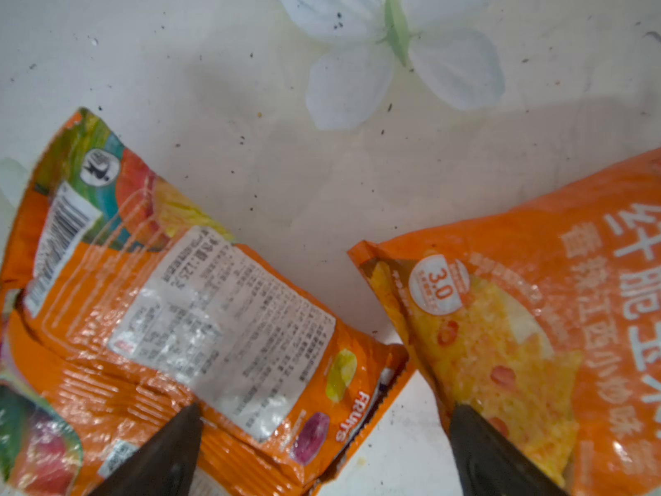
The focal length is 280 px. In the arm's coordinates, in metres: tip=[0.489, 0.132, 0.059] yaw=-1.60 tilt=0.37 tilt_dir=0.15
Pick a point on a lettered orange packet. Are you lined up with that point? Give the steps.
Lettered orange packet: pixel (603, 321)
Spot straight below the gripper: (329, 359)
Offset right in the image: about 0.093 m
Offset up in the image: about 0.033 m
Image right, in the arm's axes = (cos(yaw), sin(yaw)) = (cos(-1.60), sin(-1.60)) = (-0.029, -1.000)
Image up, in the arm's axes = (-sin(yaw), cos(yaw)) = (1.000, -0.029)
Move = offset right * image right + offset up * image up = 0.093 * (-0.029, -1.000) + 0.033 * (1.000, -0.029) = (0.030, -0.094) m
Goal = tip + move = (0.489, 0.132) + (0.030, -0.094) = (0.519, 0.038) m
Distance to move = sqrt(0.030^2 + (-0.094)^2) = 0.099 m
Lined up (within 0.02 m)? 0.099 >= 0.02, so no
